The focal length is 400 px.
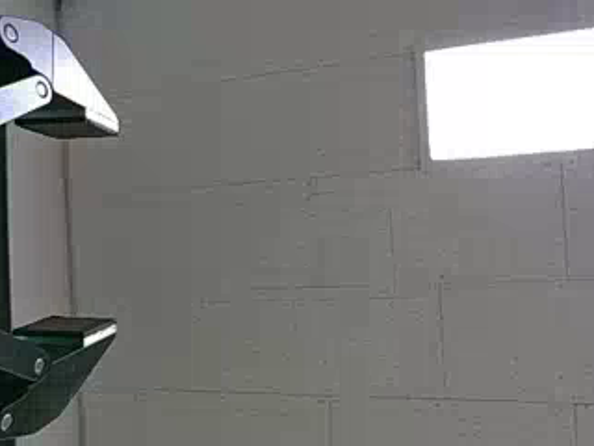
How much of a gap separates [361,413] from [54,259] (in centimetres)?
98.5

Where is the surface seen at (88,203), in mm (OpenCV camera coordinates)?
(-648, -60, 1220)

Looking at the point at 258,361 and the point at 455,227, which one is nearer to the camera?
the point at 455,227

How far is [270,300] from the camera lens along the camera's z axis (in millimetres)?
1106

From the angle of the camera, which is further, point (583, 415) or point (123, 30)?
point (123, 30)

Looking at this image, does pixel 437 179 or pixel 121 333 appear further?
pixel 121 333

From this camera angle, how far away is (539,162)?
0.97 m

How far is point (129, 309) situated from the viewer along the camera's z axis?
1192 mm

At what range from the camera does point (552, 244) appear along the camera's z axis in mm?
968

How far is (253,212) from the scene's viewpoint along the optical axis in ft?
3.66

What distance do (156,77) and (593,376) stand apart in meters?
1.39

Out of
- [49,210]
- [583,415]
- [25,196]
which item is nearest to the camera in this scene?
[583,415]

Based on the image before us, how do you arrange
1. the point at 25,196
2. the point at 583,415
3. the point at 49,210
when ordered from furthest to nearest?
the point at 49,210 > the point at 25,196 > the point at 583,415

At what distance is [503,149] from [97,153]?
1.14 metres

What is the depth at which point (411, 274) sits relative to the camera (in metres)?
1.03

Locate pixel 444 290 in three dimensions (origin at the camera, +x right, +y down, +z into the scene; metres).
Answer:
(0.372, 0.171, 1.018)

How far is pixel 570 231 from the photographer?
960 millimetres

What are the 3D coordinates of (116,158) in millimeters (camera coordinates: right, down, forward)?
(-551, -195, 1200)

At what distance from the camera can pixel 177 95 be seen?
3.806 ft

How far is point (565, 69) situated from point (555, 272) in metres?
0.48

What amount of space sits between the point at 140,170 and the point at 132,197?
8.7 centimetres

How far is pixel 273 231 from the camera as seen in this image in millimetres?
1104

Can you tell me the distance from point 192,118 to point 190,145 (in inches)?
3.17
